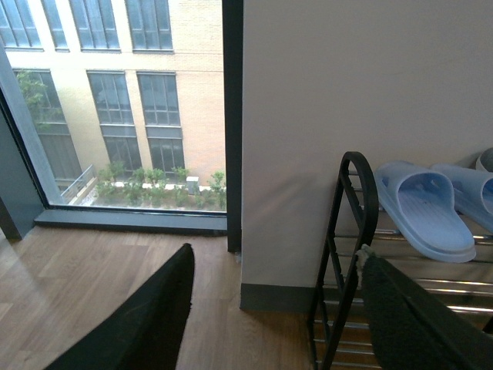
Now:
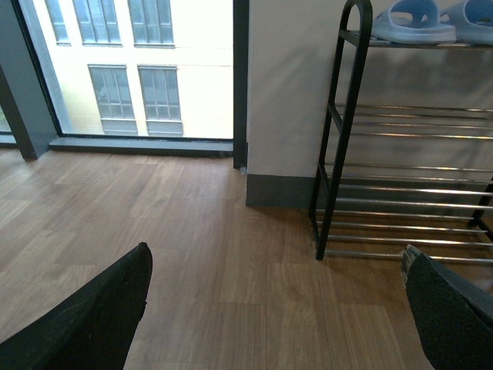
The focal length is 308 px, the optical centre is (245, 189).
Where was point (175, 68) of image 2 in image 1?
[174, 73]
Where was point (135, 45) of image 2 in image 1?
[133, 51]
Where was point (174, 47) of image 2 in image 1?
[173, 53]
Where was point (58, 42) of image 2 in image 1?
[56, 48]
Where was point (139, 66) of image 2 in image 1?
[137, 72]
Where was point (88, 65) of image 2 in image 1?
[87, 71]
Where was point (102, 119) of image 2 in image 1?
[100, 124]
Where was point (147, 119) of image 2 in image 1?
[146, 125]
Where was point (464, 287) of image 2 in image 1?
on the gripper
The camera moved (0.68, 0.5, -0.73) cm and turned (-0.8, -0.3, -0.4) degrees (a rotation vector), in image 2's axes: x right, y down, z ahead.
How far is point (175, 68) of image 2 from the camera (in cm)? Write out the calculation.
In image 1: (174, 73)
Lens distortion: small
Corrected for the turn = (174, 73) rotated by (0.8, 0.3, 0.4) degrees = (176, 68)
Parallax in x = 176 - 175 = 1 px, too small to triangulate
Depth by eye ~ 135.1 cm
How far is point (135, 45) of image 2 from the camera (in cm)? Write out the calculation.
In image 1: (133, 51)
Lens distortion: small
Corrected for the turn = (133, 51) rotated by (0.8, 0.3, 0.4) degrees = (135, 45)
Parallax in x = 135 - 135 = 0 px, too small to triangulate
Depth by eye ~ 130.3 cm
